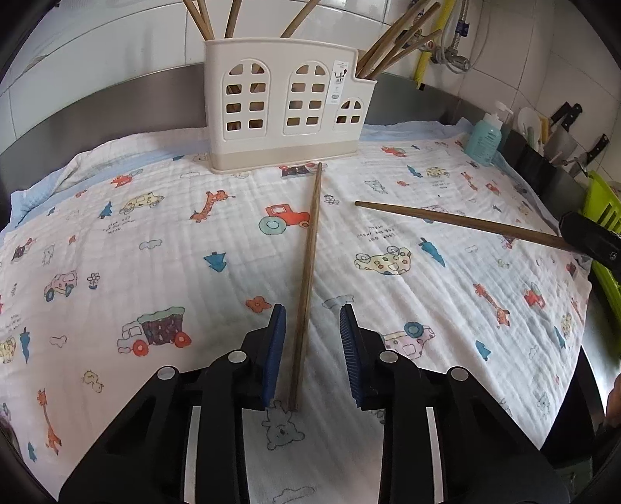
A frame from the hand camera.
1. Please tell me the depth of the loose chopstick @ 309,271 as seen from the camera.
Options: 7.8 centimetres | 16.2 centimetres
16.2 centimetres
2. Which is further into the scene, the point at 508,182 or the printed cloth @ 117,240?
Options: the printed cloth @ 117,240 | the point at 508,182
the point at 508,182
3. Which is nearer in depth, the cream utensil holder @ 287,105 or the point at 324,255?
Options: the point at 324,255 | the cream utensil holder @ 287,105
the point at 324,255
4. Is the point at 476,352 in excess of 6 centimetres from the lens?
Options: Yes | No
Yes
